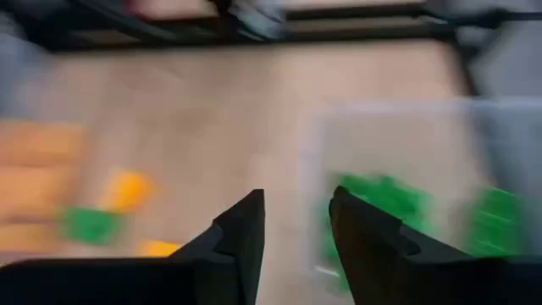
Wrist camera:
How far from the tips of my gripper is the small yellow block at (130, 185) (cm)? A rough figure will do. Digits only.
33

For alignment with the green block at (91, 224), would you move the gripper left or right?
left

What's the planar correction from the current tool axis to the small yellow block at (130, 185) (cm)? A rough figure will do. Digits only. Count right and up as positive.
-20, -11

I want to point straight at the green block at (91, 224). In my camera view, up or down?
down

